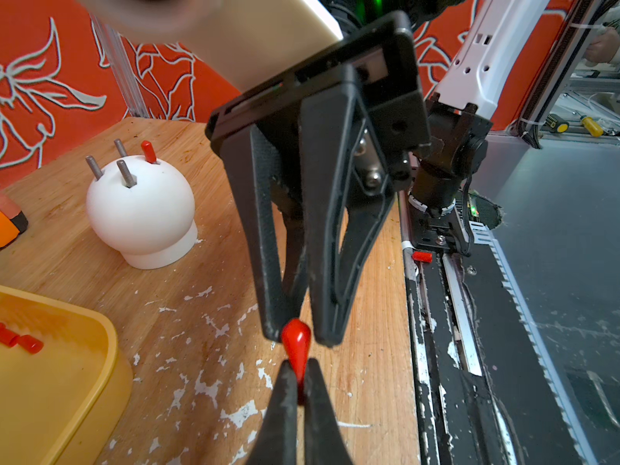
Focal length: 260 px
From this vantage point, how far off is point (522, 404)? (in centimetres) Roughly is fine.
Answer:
24 centimetres
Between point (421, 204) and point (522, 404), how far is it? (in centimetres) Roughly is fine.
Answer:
25 centimetres
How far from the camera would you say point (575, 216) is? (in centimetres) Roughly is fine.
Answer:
43 centimetres
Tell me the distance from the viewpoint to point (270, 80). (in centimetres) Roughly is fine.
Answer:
11 centimetres
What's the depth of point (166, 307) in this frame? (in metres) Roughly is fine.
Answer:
0.30 metres
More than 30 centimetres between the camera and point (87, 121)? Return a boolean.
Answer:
True
